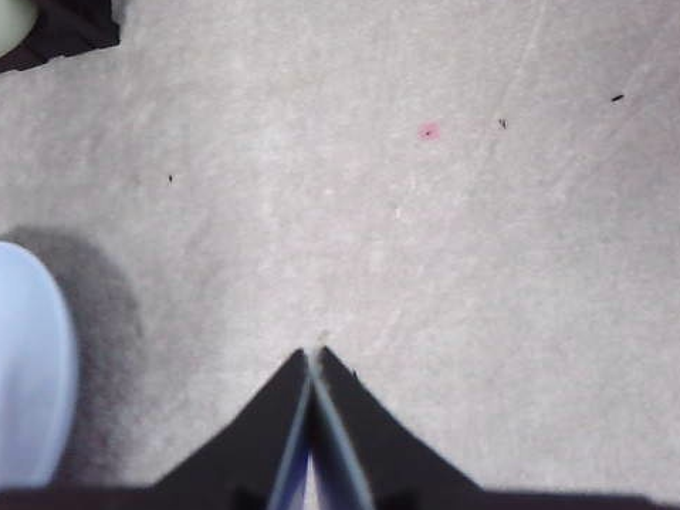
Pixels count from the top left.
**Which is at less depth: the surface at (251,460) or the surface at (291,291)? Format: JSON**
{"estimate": "surface at (251,460)"}

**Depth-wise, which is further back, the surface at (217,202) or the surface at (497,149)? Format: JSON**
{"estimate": "surface at (217,202)"}

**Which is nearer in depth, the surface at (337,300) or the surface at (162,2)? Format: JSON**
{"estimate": "surface at (337,300)"}

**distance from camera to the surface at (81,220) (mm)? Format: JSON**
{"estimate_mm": 406}

